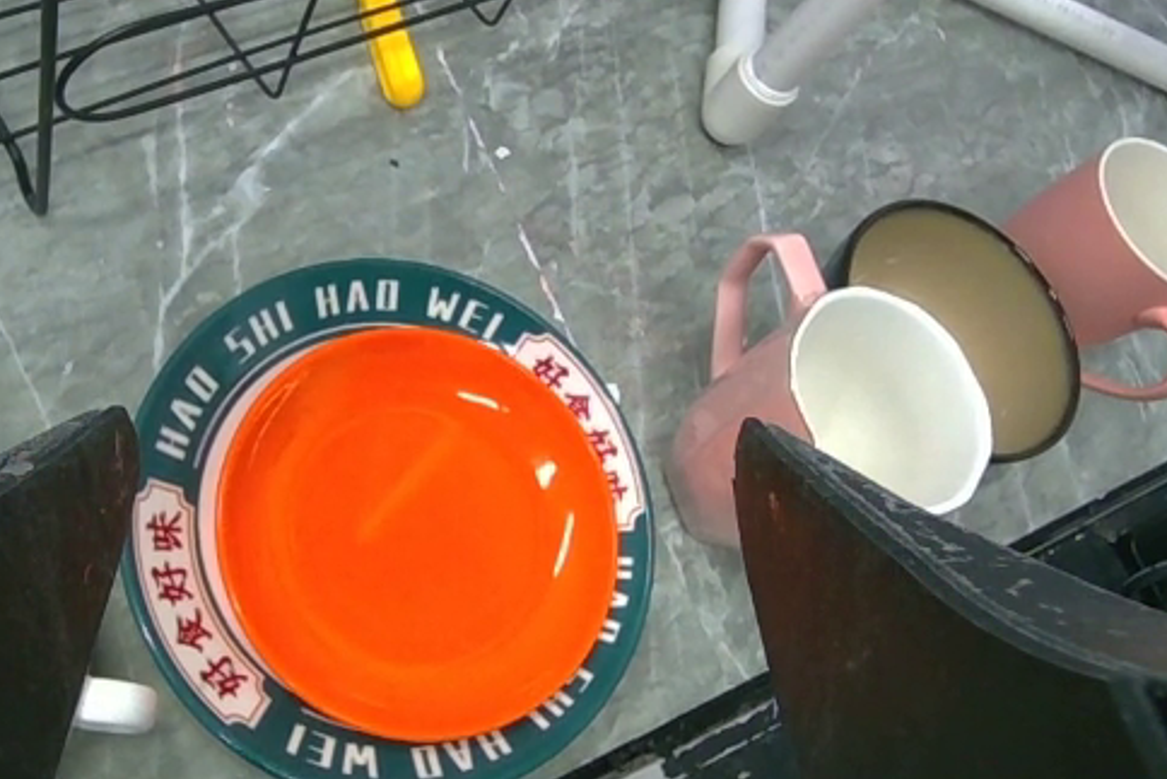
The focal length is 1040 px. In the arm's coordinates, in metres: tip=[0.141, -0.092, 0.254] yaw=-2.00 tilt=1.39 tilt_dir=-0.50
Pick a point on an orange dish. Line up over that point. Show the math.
Orange dish: at (415, 529)
Going straight down, the gripper lands at: (220, 676)
Gap right in the picture ≈ 0.067 m
Gap up in the picture ≈ 0.057 m
Picture right, in the arm's axes = (cos(yaw), sin(yaw)) = (cos(-2.00), sin(-2.00)) = (-0.416, -0.909)
Picture up, in the arm's axes = (-sin(yaw), cos(yaw)) = (0.909, -0.416)
Move = gap right · picture right + gap up · picture up = 0.067 · (-0.416, -0.909) + 0.057 · (0.909, -0.416) = (0.024, -0.085) m
Goal = tip + move = (0.141, -0.092) + (0.024, -0.085) = (0.165, -0.177) m
Length of the move = √(0.024² + (-0.085)²) = 0.088 m
Already lined up (within 0.02 m)? 0.088 ≥ 0.02, so no
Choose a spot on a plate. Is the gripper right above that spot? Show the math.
Plate: at (324, 300)
Going straight down, the gripper lands at: (220, 676)
Gap right in the picture ≈ 0.023 m
Gap up in the picture ≈ 0.141 m
Picture right, in the arm's axes = (cos(yaw), sin(yaw)) = (cos(-2.00), sin(-2.00)) = (-0.416, -0.909)
Picture up, in the arm's axes = (-sin(yaw), cos(yaw)) = (0.909, -0.416)
Move = gap right · picture right + gap up · picture up = 0.023 · (-0.416, -0.909) + 0.141 · (0.909, -0.416) = (0.119, -0.080) m
Goal = tip + move = (0.141, -0.092) + (0.119, -0.080) = (0.260, -0.172) m
Length of the move = √(0.119² + (-0.080)²) = 0.143 m
Lined up (within 0.02 m)? 0.143 ≥ 0.02, so no
